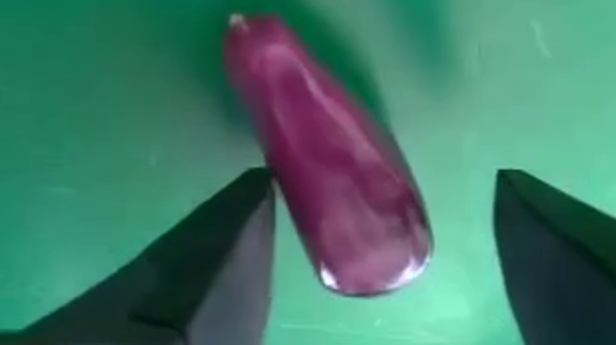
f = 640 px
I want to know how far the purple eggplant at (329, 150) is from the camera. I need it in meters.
0.094 meters
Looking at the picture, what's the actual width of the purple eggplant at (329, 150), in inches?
0.7 inches
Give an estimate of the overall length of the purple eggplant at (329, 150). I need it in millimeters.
49 millimeters
